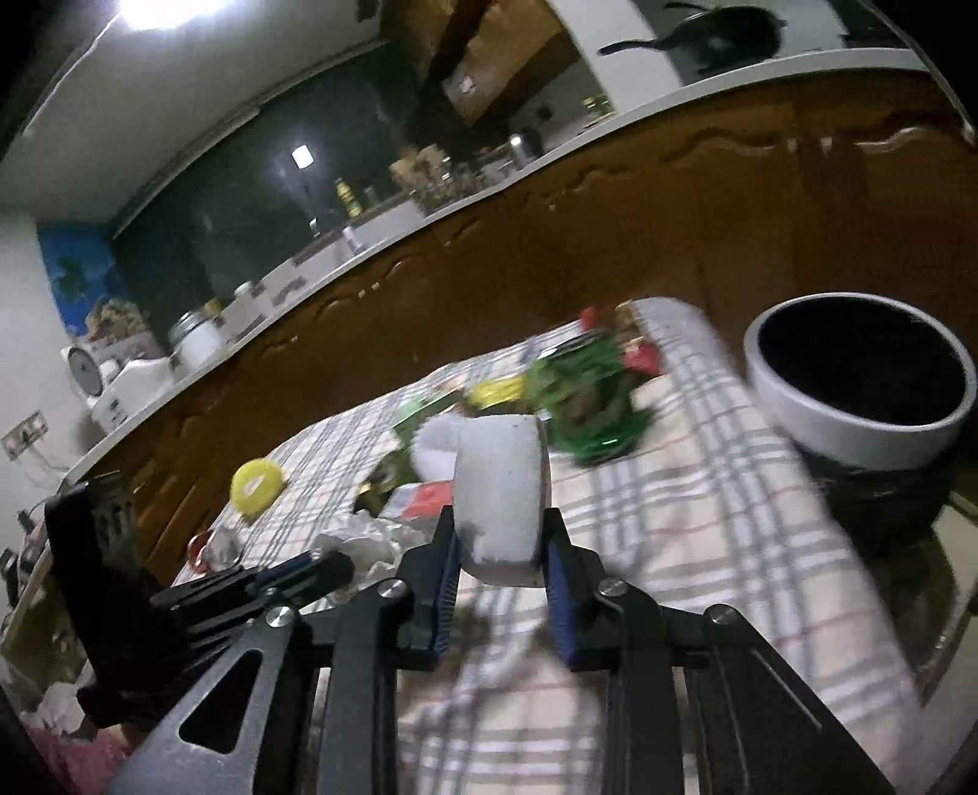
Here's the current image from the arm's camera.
So how long's the white foam block at x=500, y=490?
My estimate is 5.5 centimetres.
closer to camera: the white foam block at x=500, y=490 or the red-silver can at x=211, y=548?
The nearer one is the white foam block.
How far is the white foam block at x=500, y=490 from the red-silver can at x=211, y=548?
Roughly 44.1 centimetres.
